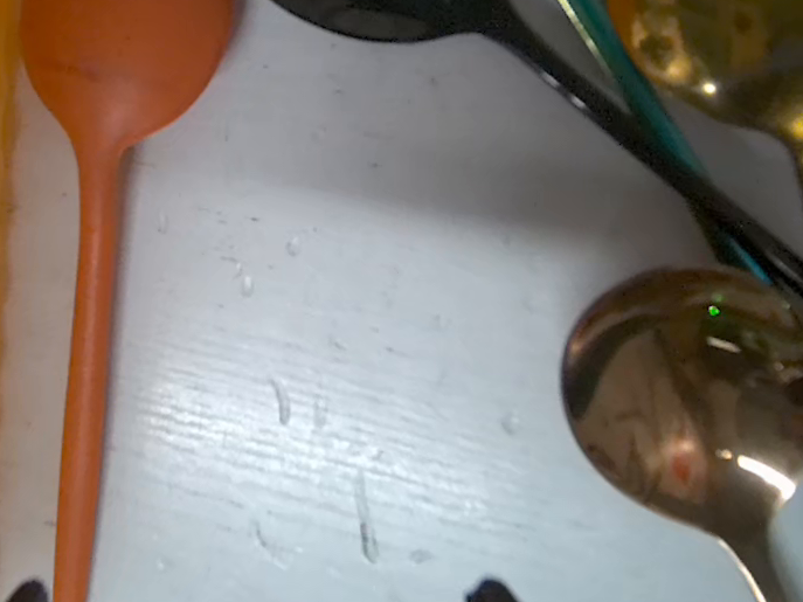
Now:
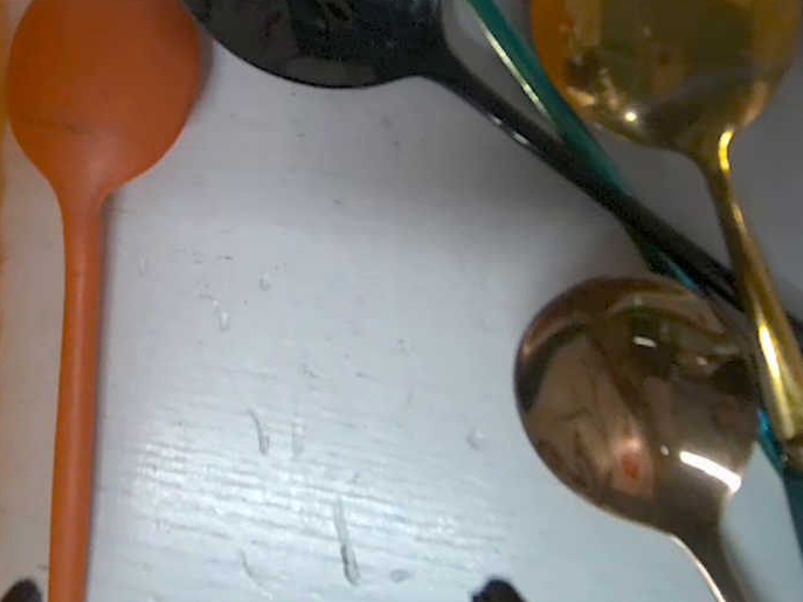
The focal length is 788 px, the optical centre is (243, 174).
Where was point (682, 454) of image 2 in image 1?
[738, 458]
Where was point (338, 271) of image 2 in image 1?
[372, 239]
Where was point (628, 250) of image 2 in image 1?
[693, 235]
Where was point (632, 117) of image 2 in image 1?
[712, 89]
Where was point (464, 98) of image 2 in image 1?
[523, 59]
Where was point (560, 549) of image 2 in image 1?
[594, 542]
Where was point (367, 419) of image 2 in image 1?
[395, 395]
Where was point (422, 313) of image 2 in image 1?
[461, 289]
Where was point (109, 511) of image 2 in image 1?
[119, 472]
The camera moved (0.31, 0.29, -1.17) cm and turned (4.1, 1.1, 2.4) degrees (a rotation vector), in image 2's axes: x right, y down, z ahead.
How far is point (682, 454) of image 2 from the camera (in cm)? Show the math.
Match in image 1: (738, 458)
Lens distortion: small, but non-square pixels can throw off triangulation
Depth by eye ≈ 13.3 cm
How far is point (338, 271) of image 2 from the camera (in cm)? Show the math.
Match in image 1: (372, 239)
Lens distortion: small
Without the rotation = (372, 239) rotated by (-4.1, -1.1, -2.4) degrees = (361, 291)
Disparity in x = 361 - 338 = 23 px
Pixels from centre = 361 - 243 = 118 px
Depth = (focal length · move right - pixels from centre · move ahead) / disparity = (788 · 0.31 - 118 · (-1.17)) / 23 = (244.28 - (-138.06)) / 23 = 382.34 / 23 = 16.6 cm
